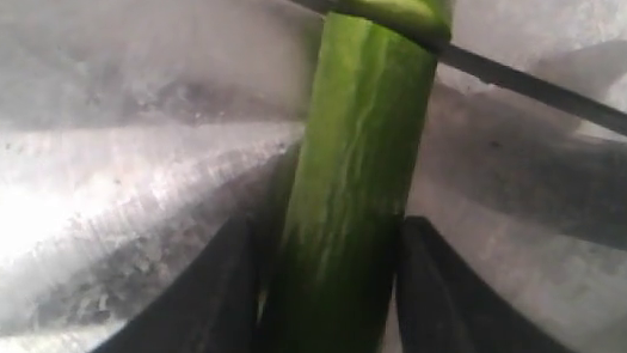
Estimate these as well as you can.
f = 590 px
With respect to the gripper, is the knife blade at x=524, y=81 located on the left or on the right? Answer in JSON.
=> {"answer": "right"}
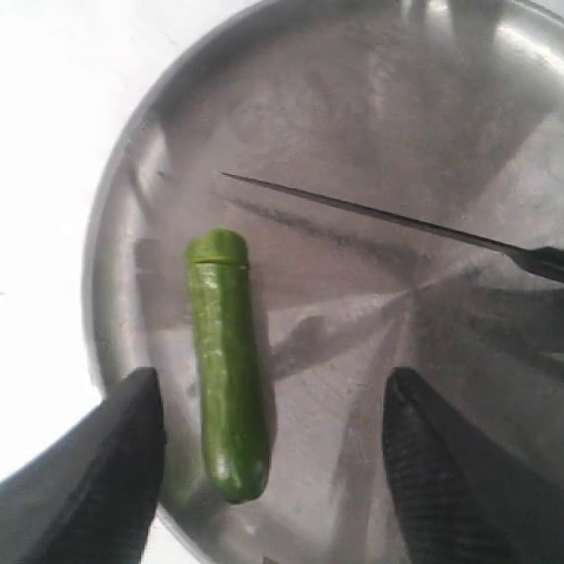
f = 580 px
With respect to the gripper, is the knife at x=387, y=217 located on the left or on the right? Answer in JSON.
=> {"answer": "right"}
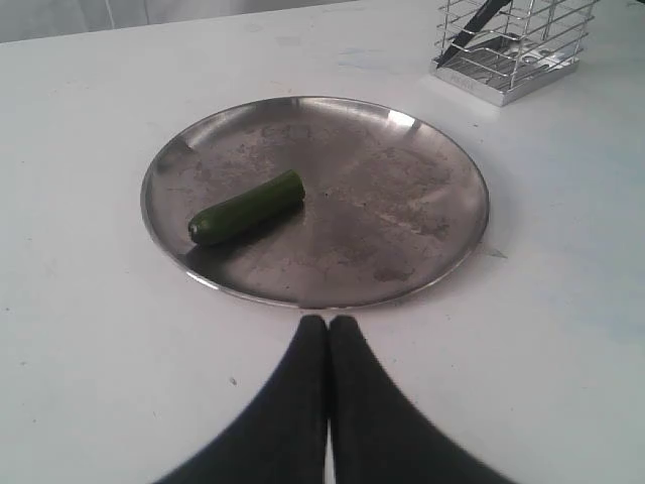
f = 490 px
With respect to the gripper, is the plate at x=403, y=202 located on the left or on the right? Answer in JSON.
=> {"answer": "right"}
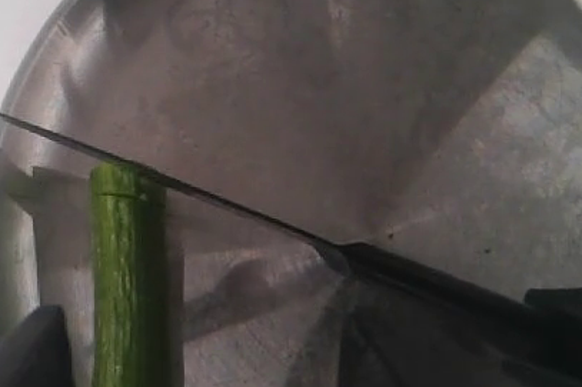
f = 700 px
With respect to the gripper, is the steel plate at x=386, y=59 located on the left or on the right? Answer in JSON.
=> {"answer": "right"}
